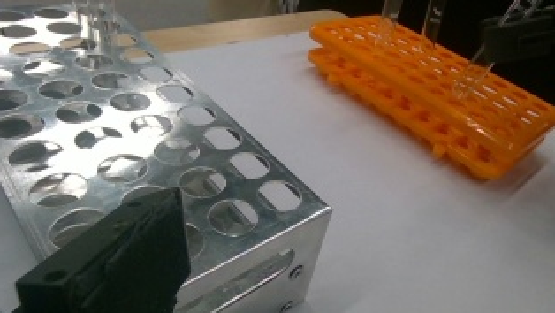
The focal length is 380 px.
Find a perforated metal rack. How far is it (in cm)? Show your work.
Location: (99, 128)
Edge pixels: (24, 227), (223, 112)
Apparent size = √((223 - 24)² + (227 - 112)²) = 230 px
True size ≈ 10.1 cm
Distance = focal length × true size / apparent size = 380 × 10.1 / 230 = 16.7 cm
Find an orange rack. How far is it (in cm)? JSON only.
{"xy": [483, 131], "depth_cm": 30.5}
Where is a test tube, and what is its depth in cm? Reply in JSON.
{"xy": [389, 23], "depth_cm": 33.9}
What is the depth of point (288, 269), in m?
0.17
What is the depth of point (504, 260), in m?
0.27
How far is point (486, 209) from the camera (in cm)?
30.9
